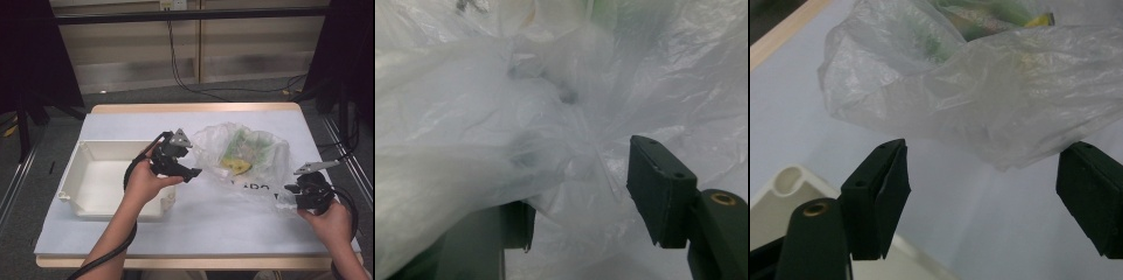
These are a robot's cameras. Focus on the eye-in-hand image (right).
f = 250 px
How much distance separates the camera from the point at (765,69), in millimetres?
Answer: Maybe 309 mm.
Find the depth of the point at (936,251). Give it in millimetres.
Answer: Looks like 193 mm.
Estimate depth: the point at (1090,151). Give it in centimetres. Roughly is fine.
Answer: The camera is 8 cm from the point at (1090,151).
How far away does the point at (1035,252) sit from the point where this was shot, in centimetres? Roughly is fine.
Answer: Looks like 18 cm.
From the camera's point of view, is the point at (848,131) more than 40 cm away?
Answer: no
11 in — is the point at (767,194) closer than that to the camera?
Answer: yes
